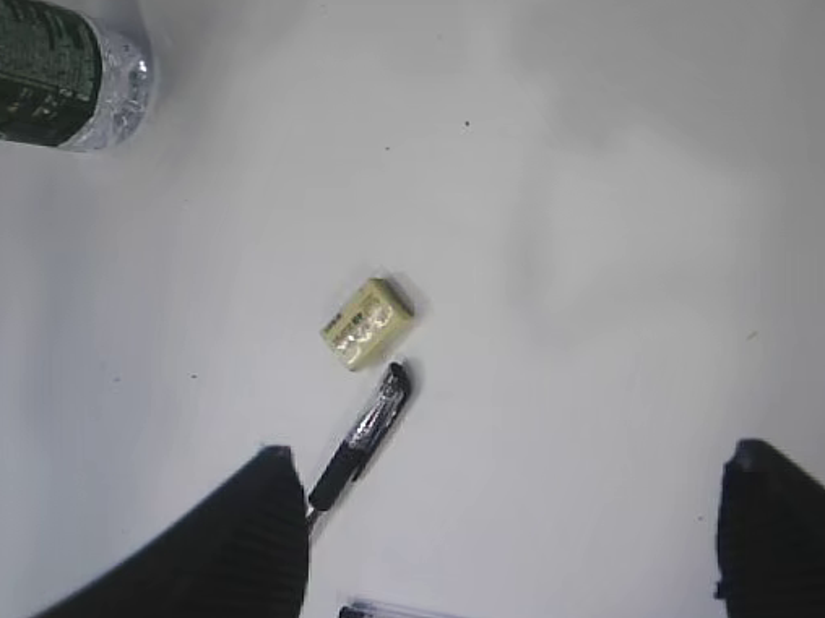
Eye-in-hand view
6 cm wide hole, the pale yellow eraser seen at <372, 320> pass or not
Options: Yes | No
Yes

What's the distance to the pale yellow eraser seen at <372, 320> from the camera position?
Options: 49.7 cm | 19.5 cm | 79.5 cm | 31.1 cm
31.1 cm

